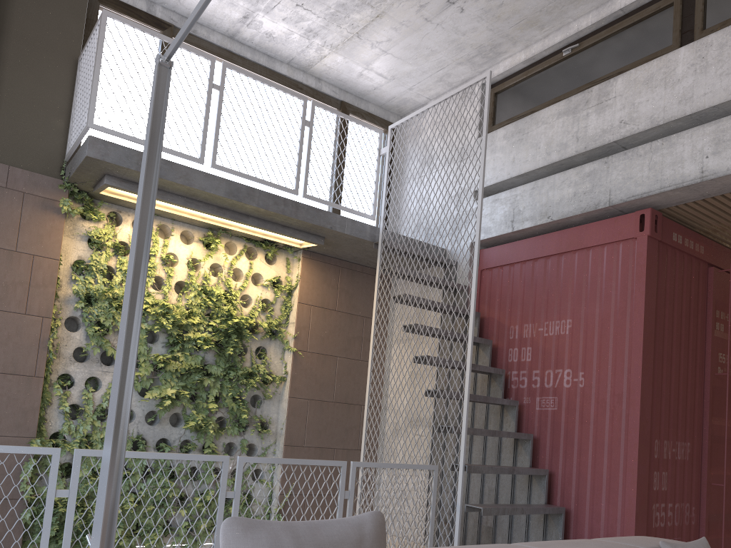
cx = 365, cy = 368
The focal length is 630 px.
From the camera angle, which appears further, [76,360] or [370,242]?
[370,242]

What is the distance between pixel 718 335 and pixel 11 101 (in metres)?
6.39

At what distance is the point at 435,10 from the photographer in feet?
18.9

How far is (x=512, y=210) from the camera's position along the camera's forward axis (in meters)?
6.07

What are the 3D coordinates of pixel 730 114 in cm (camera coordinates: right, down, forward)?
(273, -190, 468)

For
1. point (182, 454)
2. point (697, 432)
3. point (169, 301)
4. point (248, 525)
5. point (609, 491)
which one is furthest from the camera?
point (169, 301)

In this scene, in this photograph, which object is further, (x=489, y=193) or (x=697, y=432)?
(x=489, y=193)

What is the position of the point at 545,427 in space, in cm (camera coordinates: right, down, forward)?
(160, 53, 559)

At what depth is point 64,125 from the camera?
5.39 metres

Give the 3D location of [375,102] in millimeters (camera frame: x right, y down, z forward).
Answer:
(115, -3177, 7477)

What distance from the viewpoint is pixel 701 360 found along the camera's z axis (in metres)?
5.50

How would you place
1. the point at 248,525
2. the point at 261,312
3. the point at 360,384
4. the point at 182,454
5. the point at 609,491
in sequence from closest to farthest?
the point at 248,525, the point at 182,454, the point at 609,491, the point at 261,312, the point at 360,384

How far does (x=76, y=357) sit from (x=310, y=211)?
2509 mm

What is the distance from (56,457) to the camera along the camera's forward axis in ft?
11.1

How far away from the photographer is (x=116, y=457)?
250 centimetres

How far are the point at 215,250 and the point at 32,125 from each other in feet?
6.12

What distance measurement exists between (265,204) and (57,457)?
298 cm

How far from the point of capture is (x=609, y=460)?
505 centimetres

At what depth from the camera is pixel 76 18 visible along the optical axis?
546 cm

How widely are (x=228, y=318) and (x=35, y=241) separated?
5.94 ft

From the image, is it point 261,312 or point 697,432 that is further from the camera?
point 261,312

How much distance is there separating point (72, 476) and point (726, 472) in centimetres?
535

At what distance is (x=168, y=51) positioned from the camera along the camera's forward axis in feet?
8.49
